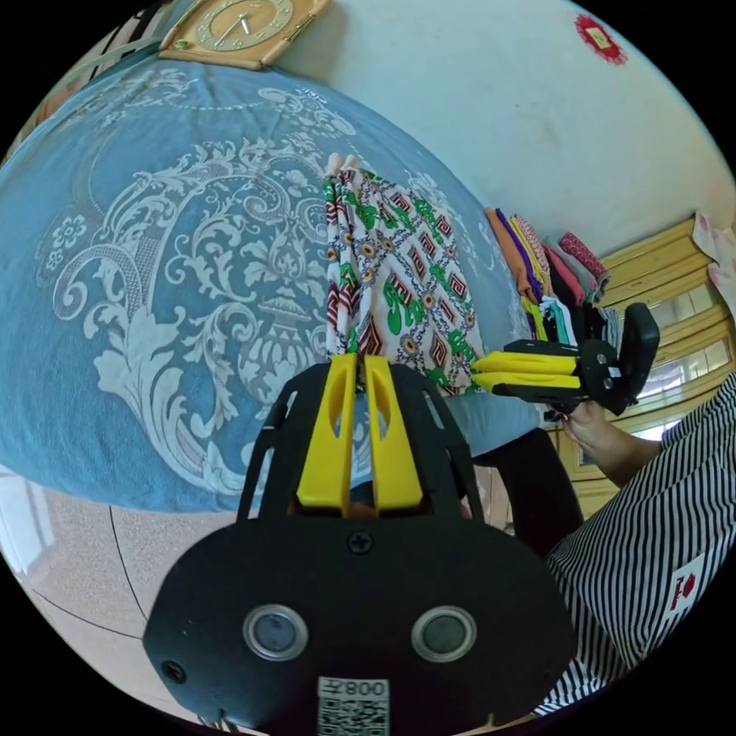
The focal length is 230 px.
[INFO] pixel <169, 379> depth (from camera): 5.7 inches
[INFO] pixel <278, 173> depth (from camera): 10.5 inches
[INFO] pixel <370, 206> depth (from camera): 13.2 inches
